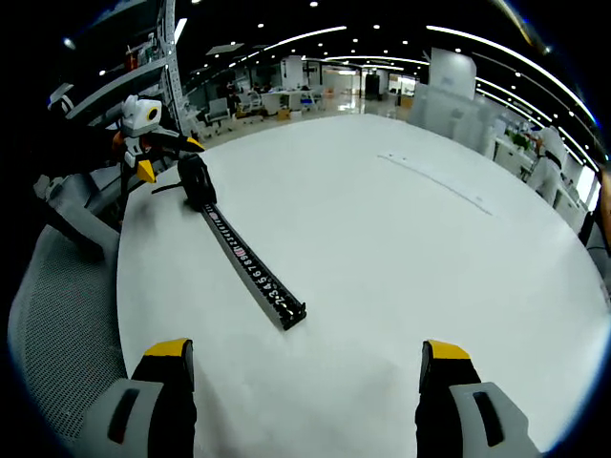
**From where this photo was taken, how far away is the point at column 393, row 106?**
426.7 cm

**Not the pixel distance, the real one: how far is the point at column 405, row 181 from the point at column 230, row 93?**
546.0 cm

**Please estimate how far the point at column 451, row 213 lies from the point at column 450, row 189.**
10.4 cm

